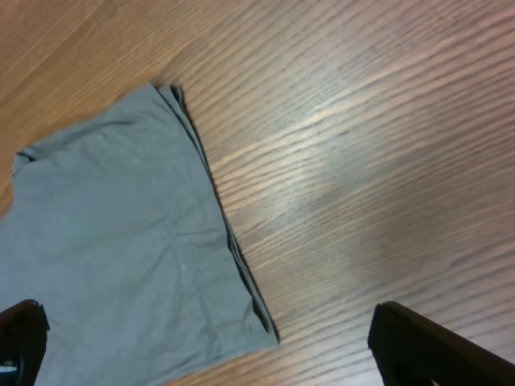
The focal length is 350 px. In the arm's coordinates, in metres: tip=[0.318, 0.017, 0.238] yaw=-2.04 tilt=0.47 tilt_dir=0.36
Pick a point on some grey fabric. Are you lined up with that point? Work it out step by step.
Grey fabric: pixel (109, 245)
Going straight down, the gripper lands at: (303, 200)
Offset right in the picture ≈ -0.222 m
Offset up in the picture ≈ -0.068 m
Picture right, in the arm's axes = (cos(yaw), sin(yaw)) = (cos(-2.04), sin(-2.04)) = (-0.452, -0.892)
Picture up, in the arm's axes = (-sin(yaw), cos(yaw)) = (0.892, -0.452)
Move = offset right × picture right + offset up × picture up = -0.222 × (-0.452, -0.892) + (-0.068) × (0.892, -0.452) = (0.040, 0.229) m
Goal = tip + move = (0.318, 0.017) + (0.040, 0.229) = (0.358, 0.246) m
Distance to move = √(0.040² + 0.229²) = 0.232 m
Lined up (within 0.02 m)? 0.232 ≥ 0.02, so no
